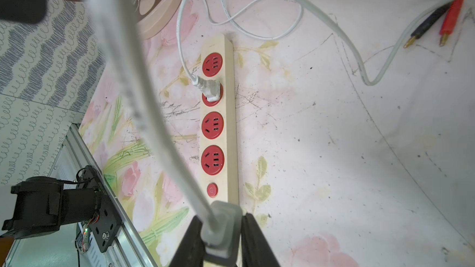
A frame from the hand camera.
Question: Toward the power strip located at (231, 130): does the grey plug located at (221, 229) go closer to the camera or farther from the camera?
Answer: farther

Question: The grey plug located at (221, 229) is staying where it is; to get the flower-printed table cover located at (329, 158) there, must it go farther from the camera or closer to it?
Answer: closer

Question: In terms of the image's left and right, which way does the grey plug located at (221, 229) go to reach the flower-printed table cover located at (329, 158)?
Answer: right

Question: Given that the power strip located at (231, 130) won't move, must the flower-printed table cover located at (329, 158) go left or right to reach it?
Answer: left

Question: The power strip located at (231, 130) won't move. To reach it, does the grey plug located at (221, 229) go up or down in the image?
Answer: up

